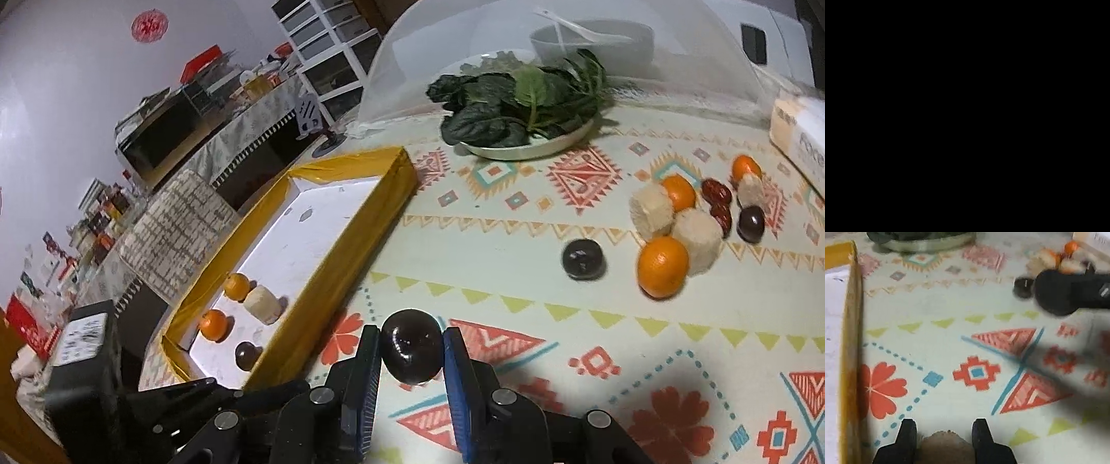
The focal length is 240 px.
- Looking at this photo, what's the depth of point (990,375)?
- 182 millimeters.
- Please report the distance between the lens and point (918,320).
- 220 millimeters.
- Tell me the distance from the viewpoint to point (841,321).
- 207 millimeters.
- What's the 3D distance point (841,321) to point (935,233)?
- 194 millimeters.
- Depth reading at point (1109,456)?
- 140 millimeters.
